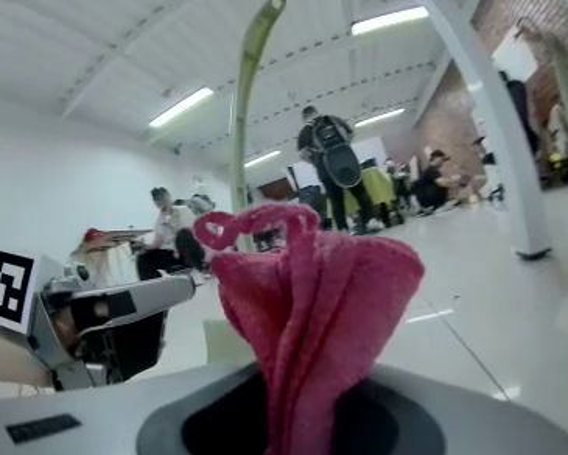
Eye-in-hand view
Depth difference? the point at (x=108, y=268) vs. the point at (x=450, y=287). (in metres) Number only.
2.39

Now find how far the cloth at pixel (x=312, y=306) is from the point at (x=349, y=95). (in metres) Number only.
5.74

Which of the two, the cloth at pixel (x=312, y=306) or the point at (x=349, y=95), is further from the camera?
point at (x=349, y=95)

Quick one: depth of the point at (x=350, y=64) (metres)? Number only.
3.74

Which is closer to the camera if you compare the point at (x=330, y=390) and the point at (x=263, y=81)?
point at (x=330, y=390)

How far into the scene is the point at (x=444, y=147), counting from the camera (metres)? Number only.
4.60

